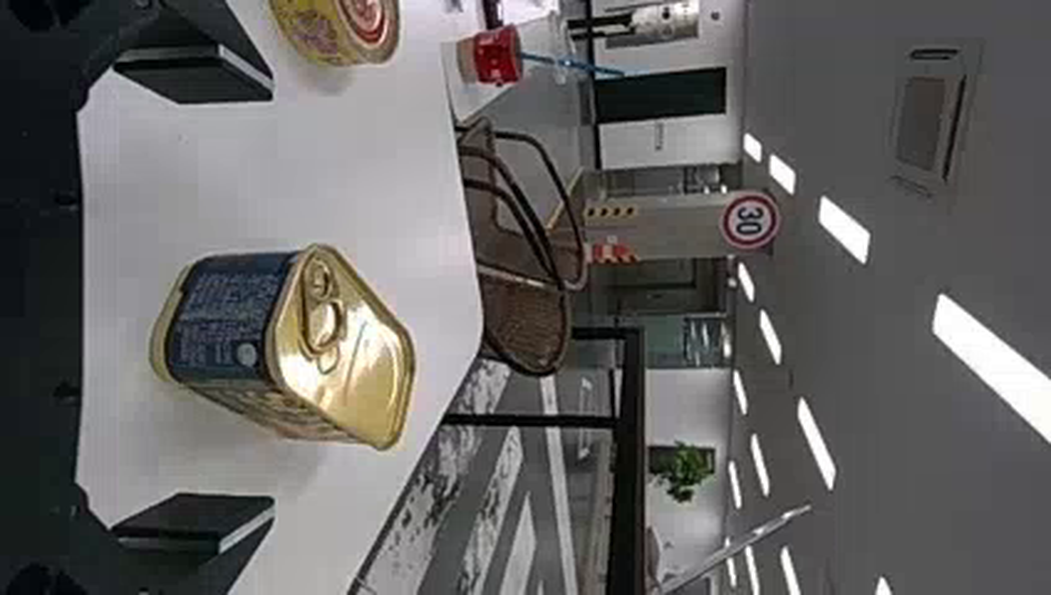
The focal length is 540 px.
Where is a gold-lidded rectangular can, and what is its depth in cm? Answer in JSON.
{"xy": [283, 340], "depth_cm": 17.7}
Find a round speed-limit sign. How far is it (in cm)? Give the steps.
Position in the image: (749, 216)
Edge pixels: (722, 221), (779, 221)
Size in pixels = 779 - 722 = 57 px
Physical size: about 44.3 cm
Depth = focal length * physical size / size in pixels = 540 * 44.3 / 57 = 419.7 cm
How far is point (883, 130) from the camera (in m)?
3.83
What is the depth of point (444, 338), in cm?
43.9
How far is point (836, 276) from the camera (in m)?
4.84
